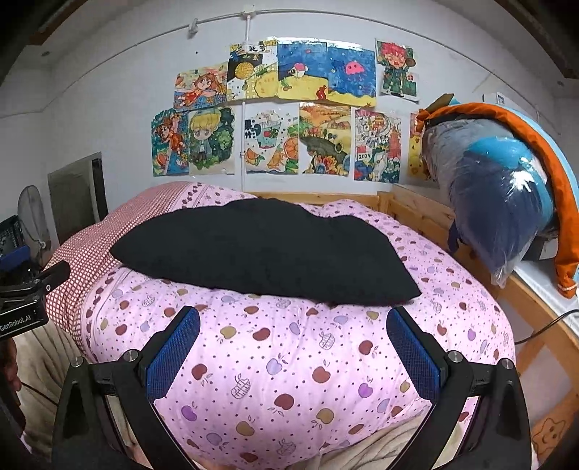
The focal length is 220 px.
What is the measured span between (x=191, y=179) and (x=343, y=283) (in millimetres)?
1054

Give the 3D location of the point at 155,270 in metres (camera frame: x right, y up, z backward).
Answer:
(-0.230, -0.045, -0.329)

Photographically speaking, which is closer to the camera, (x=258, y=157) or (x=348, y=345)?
(x=348, y=345)

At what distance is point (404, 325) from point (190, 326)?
10.1 cm

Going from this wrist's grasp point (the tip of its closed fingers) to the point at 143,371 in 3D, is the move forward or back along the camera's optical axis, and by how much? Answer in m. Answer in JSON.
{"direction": "back", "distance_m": 0.074}

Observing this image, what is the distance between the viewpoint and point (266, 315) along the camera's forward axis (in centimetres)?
26.9

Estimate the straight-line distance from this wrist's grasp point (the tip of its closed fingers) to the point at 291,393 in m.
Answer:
0.134

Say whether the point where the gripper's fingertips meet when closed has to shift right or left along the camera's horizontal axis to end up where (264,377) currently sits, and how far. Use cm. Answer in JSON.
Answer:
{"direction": "left", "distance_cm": 2.8}

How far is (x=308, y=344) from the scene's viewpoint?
0.237m

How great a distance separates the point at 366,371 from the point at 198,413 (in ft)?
0.630

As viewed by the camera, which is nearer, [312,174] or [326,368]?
[326,368]

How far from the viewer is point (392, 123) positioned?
0.937 meters

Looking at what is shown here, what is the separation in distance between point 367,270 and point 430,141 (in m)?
0.570

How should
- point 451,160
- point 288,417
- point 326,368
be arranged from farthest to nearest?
point 451,160 → point 326,368 → point 288,417

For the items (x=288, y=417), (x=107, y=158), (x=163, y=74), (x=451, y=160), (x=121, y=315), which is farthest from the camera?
(x=107, y=158)

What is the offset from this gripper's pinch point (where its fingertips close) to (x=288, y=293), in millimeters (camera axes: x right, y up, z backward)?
(-5, -33, -180)

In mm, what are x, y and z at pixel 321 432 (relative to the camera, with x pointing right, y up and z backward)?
(33, -202, -175)

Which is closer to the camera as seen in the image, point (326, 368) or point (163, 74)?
point (326, 368)

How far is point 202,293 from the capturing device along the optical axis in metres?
0.310

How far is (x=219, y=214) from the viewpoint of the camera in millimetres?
378

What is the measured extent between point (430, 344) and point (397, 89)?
1.254 m

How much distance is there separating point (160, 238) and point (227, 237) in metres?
0.126

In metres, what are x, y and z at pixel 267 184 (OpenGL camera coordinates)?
(-0.113, 0.292, -1.077)

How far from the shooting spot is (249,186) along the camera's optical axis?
42.59 inches

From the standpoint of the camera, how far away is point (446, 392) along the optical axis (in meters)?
0.046

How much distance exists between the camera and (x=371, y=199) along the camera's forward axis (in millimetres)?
1030

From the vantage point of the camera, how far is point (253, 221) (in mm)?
353
